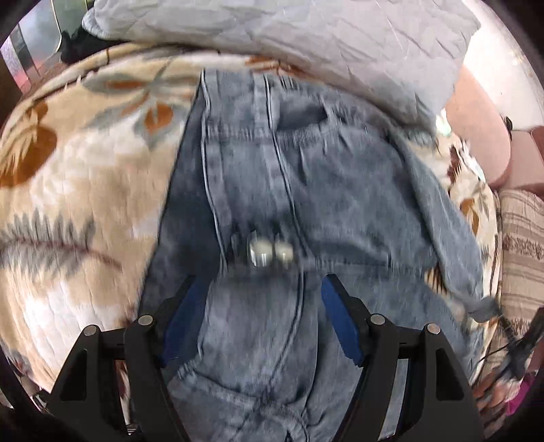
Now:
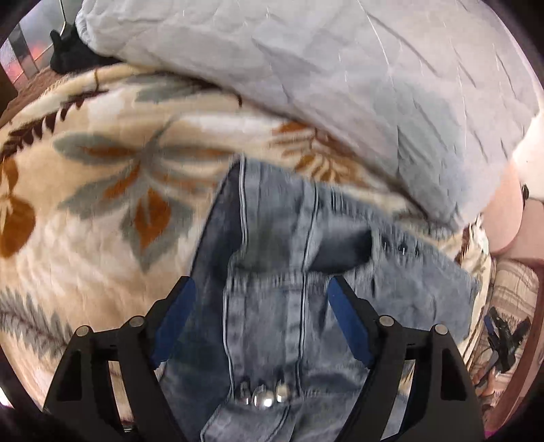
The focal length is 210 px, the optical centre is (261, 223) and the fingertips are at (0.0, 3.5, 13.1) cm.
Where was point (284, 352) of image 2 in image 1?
[273, 198]
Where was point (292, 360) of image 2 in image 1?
[284, 207]
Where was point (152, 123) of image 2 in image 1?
[157, 63]
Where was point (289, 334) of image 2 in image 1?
[272, 179]
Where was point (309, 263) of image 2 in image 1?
[275, 125]
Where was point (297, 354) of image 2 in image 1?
[287, 199]
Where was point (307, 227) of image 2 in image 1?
[264, 99]
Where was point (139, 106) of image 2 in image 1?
[146, 60]
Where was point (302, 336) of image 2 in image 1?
[286, 182]
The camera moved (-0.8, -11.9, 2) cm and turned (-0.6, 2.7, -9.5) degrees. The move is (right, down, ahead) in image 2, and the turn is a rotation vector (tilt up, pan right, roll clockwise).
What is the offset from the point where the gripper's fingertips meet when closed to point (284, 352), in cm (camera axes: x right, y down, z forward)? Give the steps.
Same point in image 1: (273, 198)
Lens distortion: too large to triangulate
Estimated depth ≈ 13.7 cm
Right of the camera ≈ 1.7 cm
Down from the camera ≈ 9.8 cm
Offset = (right, down, depth) − fingertips = (1.7, 9.8, 13.7) − (0.0, 3.5, 13.1) = (1.7, 6.3, 0.6) cm
Between the fingers? no
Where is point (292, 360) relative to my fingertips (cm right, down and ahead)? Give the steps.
Same point in image 1: (284, 207)
Lens distortion: too large to triangulate
Estimated depth ≈ 13.8 cm
Right of the camera ≈ 2.4 cm
Down from the camera ≈ 10.8 cm
Offset = (right, down, depth) − fingertips = (2.4, 10.8, 13.8) − (0.0, 3.5, 13.1) = (2.4, 7.3, 0.7) cm
Between the fingers? no
